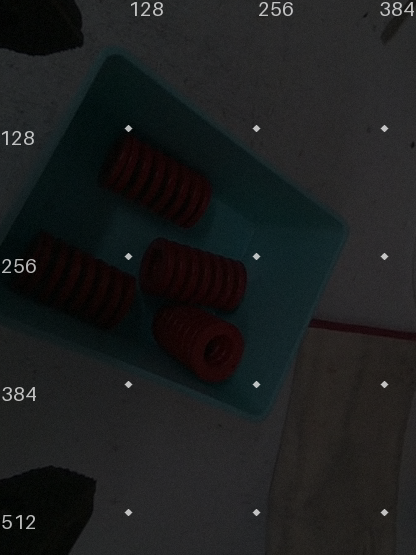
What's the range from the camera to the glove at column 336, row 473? It's 33 centimetres away.
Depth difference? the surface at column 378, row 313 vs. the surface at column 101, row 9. Roughly 13 centimetres.
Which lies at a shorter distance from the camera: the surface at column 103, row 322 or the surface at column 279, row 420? The closer one is the surface at column 103, row 322.
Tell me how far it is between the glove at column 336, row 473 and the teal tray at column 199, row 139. They're about 25 centimetres apart.
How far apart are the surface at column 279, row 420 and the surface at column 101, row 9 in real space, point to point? My estimate is 27 centimetres.
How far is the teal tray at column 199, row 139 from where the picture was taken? It's about 21 centimetres away.
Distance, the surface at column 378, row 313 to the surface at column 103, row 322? It comes to 22 centimetres.
